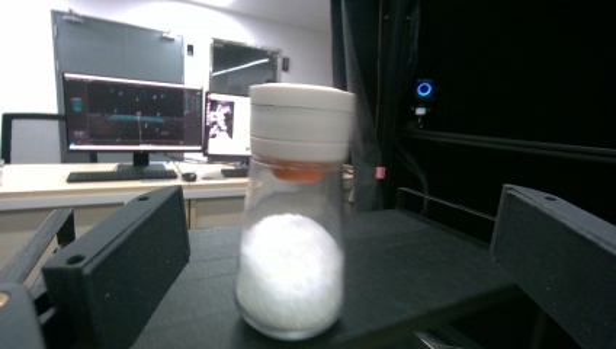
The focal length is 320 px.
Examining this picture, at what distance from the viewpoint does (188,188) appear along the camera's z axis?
1.37 metres

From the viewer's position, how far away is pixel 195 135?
5.471ft

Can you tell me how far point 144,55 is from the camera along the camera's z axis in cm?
284.1

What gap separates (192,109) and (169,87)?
14.9 centimetres

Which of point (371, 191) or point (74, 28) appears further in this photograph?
point (74, 28)

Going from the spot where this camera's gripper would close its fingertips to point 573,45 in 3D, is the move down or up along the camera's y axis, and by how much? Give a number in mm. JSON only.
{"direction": "up", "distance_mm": 385}

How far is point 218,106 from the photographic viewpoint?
170.0 centimetres

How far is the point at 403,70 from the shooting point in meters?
1.44

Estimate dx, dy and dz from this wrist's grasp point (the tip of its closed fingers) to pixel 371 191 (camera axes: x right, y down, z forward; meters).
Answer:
(0.289, 0.069, 1.383)

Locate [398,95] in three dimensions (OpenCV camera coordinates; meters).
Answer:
(0.417, -0.366, 1.449)

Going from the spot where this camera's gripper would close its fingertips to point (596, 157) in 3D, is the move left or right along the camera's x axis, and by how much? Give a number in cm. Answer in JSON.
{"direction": "right", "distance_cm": 74.0}

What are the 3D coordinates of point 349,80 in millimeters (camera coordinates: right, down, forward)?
(188, -426, 1430)

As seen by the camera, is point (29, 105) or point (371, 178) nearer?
point (371, 178)

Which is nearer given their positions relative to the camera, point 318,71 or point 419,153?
point 419,153

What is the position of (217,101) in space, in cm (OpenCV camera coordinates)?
(-48.6, -39.6, 169.1)

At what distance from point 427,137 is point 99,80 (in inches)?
58.02

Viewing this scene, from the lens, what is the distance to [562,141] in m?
0.94

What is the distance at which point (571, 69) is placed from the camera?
920mm

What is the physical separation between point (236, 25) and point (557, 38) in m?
2.92

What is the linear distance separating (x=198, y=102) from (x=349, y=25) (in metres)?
0.85

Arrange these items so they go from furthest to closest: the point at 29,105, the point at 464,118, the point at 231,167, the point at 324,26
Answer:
the point at 324,26, the point at 29,105, the point at 231,167, the point at 464,118

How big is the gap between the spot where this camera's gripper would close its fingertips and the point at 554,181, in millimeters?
1163

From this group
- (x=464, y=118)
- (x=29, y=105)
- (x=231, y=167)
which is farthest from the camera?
(x=29, y=105)

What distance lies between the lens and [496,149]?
1.16 m

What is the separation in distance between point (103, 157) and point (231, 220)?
1357 millimetres

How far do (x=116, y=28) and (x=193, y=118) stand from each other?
1799 mm

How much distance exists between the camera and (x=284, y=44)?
3.48 meters
